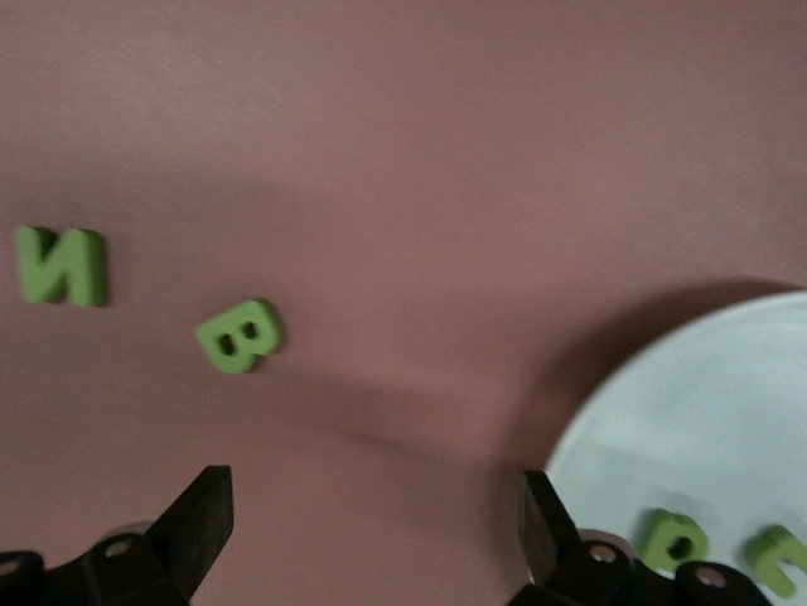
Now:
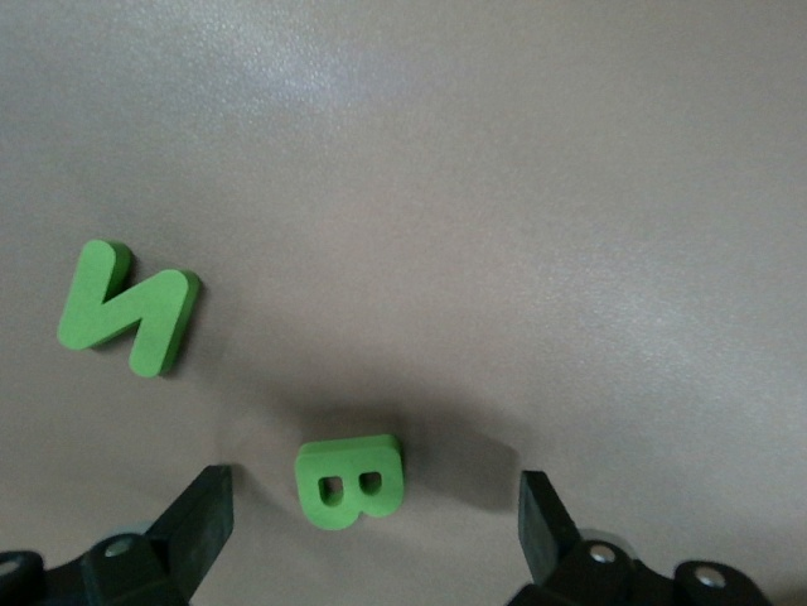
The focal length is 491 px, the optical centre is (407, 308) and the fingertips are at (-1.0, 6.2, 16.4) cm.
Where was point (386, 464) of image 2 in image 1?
[254, 314]
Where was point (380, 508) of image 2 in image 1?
[264, 347]
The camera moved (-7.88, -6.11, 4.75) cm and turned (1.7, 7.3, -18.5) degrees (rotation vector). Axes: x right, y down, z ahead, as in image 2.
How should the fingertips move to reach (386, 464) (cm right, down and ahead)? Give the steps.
In image 1: (254, 314)
Lens distortion: small
Without the rotation = (254, 314) rotated by (-1.7, -7.3, 18.5) degrees = (187, 267)
Shift in x = 187 - 386 = -199 px
Pixels from centre = 187 - 407 = -220 px
Depth = (focal length * move right - pixels from centre * move ahead) / shift = (491 * (-7.88) - (-220) * 4.75) / (-199) = (-3869.08 - (-1045)) / (-199) = -2824.08 / (-199) = 14.2 cm
Right of the camera = (x - centre x) * depth / focal length = (386 - 407) * 14.2 / 491 = -0.6 cm
Down from the camera = (y - centre y) * depth / focal length = (464 - 308) * 14.2 / 491 = 4.5 cm
From the fingertips = (right, down, depth) - fingertips = (-0.6, 4.5, 14.2) - (-1.0, 6.2, 16.4) = (0.4, -1.7, -2.2) cm
Is that point where the fingertips would close? no
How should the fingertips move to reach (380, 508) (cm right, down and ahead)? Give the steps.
In image 1: (264, 347)
Lens distortion: small
Without the rotation = (264, 347) rotated by (-1.7, -7.3, 18.5) degrees = (186, 304)
Shift in y = 304 - 508 = -204 px
Pixels from centre = 304 - 308 = -4 px
Depth = (focal length * move down - pixels from centre * move ahead) / shift = (491 * (-6.11) - (-4) * 4.75) / (-204) = (-3000.01 - (-19)) / (-204) = -2981.01 / (-204) = 14.6 cm
Right of the camera = (x - centre x) * depth / focal length = (380 - 407) * 14.6 / 491 = -0.8 cm
Down from the camera = (y - centre y) * depth / focal length = (508 - 308) * 14.6 / 491 = 5.9 cm
From the fingertips = (right, down, depth) - fingertips = (-0.8, 5.9, 14.6) - (-1.0, 6.2, 16.4) = (0.2, -0.3, -1.8) cm
Is that point where the fingertips would close? yes
